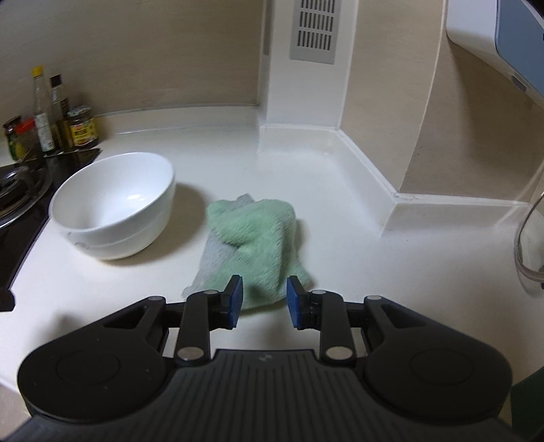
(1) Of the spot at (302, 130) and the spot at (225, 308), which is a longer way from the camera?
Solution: The spot at (302, 130)
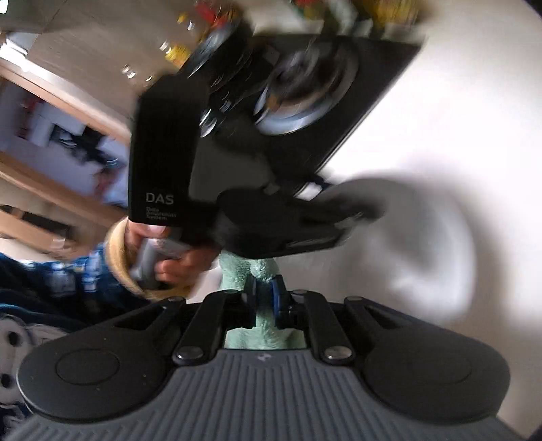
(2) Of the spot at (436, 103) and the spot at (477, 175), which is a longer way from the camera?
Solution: The spot at (436, 103)
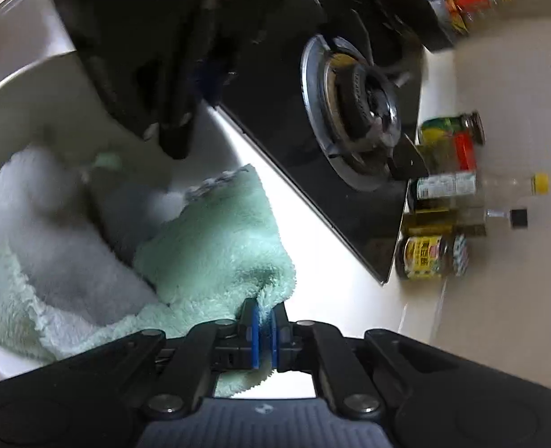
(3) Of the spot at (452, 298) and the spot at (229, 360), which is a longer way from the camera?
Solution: The spot at (452, 298)
